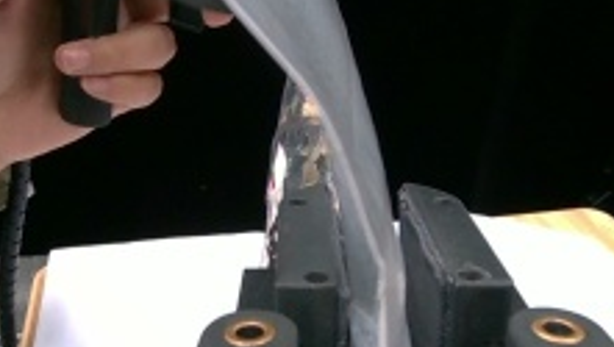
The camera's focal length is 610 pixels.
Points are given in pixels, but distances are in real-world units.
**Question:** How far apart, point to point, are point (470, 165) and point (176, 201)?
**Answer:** Around 69.9 cm, point to point.

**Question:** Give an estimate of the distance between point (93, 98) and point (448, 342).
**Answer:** It's about 23.3 cm.

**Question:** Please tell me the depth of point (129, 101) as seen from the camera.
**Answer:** Somewhere near 27.2 cm.

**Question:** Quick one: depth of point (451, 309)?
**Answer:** That's 7.5 cm.

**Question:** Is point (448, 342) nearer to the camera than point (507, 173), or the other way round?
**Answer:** Point (448, 342) is closest.

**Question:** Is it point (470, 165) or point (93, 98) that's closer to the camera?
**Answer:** The closer one is point (93, 98).

